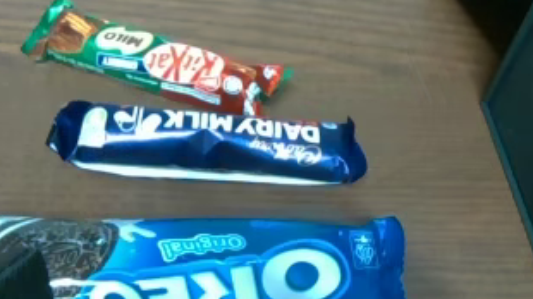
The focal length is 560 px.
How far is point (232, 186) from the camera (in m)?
0.27
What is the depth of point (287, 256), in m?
0.19
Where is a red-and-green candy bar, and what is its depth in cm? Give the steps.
Pixel: (172, 69)
Opposite edges: (39, 24), (261, 96)
Apparent size = √((261 − 39)² + (96 − 24)²) = 233 px
Physical size ≈ 12.7 cm
Distance from the camera = focal length × physical size / apparent size = 560 × 12.7 / 233 = 30.5 cm
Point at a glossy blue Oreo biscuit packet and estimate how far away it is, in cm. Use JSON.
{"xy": [181, 287], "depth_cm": 18.4}
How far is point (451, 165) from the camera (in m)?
0.29
